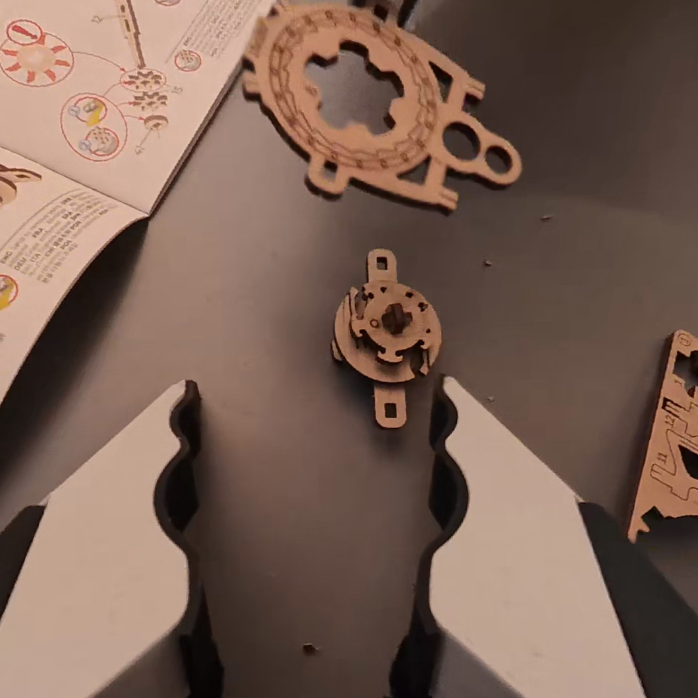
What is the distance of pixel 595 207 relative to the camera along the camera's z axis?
0.671 ft

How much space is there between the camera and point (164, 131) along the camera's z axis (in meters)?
0.182

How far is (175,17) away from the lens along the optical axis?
20.1cm

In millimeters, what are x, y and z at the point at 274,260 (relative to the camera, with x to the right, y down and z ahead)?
(-24, -26, 173)

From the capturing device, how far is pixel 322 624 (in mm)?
134

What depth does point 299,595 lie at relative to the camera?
5.35 inches

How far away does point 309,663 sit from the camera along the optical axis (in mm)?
130

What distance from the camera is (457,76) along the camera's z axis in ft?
0.466

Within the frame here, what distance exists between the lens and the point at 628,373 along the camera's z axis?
0.594 feet

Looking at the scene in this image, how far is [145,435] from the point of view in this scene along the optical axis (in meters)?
0.105
